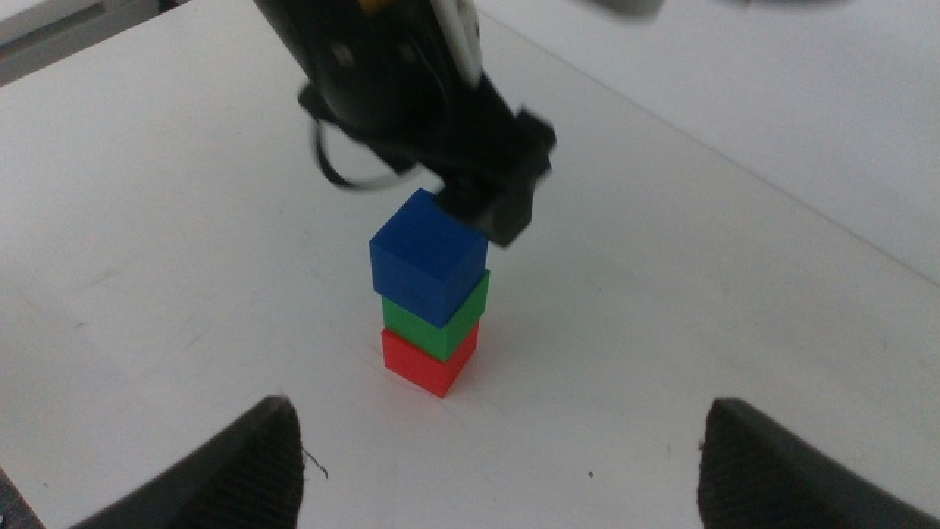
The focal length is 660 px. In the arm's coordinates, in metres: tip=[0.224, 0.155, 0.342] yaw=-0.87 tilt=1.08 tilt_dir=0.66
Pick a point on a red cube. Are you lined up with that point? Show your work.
Red cube: at (428, 360)
Going straight down, the gripper lands: below the image
Gap right in the image ~ -0.014 m
Gap up in the image ~ 0.194 m
Image right, in the arm's axes = (cos(yaw), sin(yaw)) = (cos(-0.87), sin(-0.87)) = (0.645, -0.764)
Image up, in the arm's axes = (-sin(yaw), cos(yaw)) = (0.764, 0.645)
Move = gap right * image right + gap up * image up = -0.014 * (0.645, -0.764) + 0.194 * (0.764, 0.645) = (0.139, 0.136) m
New position = tip + move = (0.224, 0.155) + (0.139, 0.136) = (0.363, 0.291) m
Distance to move = sqrt(0.139**2 + 0.136**2) = 0.194 m
Lined up (within 0.02 m)? 0.194 >= 0.02, so no
